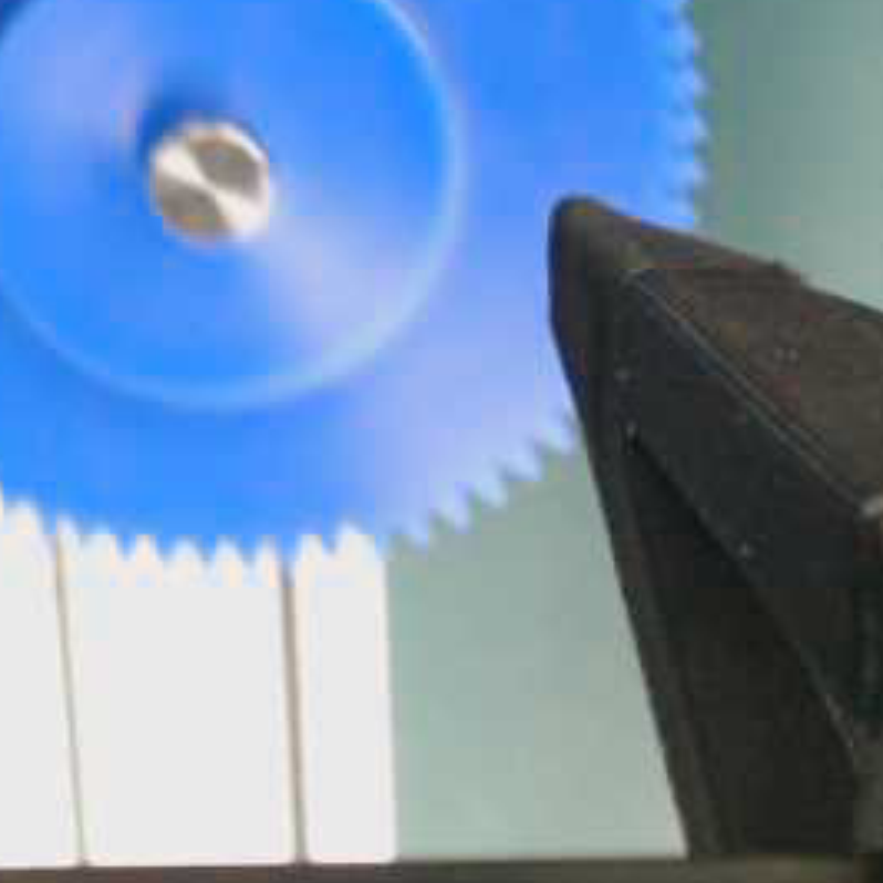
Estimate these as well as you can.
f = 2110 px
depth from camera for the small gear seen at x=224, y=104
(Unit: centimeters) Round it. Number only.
21
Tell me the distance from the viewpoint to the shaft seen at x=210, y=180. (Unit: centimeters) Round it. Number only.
21
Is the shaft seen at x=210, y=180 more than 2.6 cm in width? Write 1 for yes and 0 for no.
0
